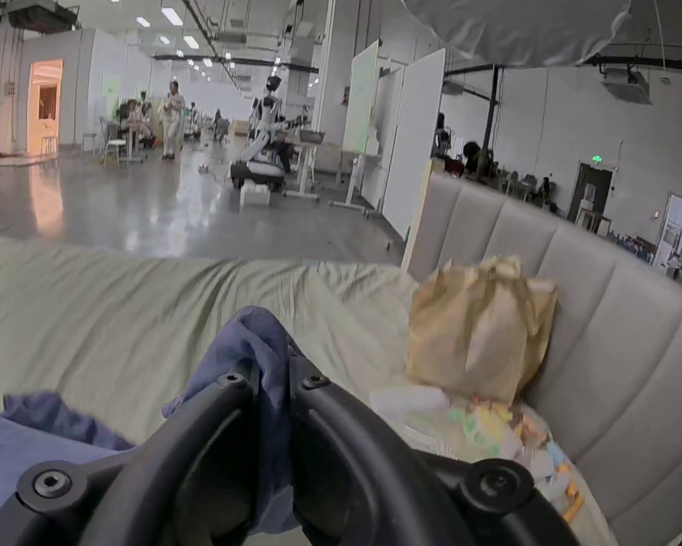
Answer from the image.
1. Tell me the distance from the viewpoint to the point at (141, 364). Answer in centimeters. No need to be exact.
Roughly 44 cm.
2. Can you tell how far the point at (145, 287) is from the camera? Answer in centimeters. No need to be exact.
Roughly 63 cm.
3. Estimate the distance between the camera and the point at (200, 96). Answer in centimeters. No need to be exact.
Roughly 524 cm.
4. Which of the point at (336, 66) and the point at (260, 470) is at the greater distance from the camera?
The point at (336, 66).
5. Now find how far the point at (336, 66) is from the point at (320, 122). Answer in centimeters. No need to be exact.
Roughly 113 cm.
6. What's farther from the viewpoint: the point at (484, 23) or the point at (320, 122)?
The point at (320, 122).
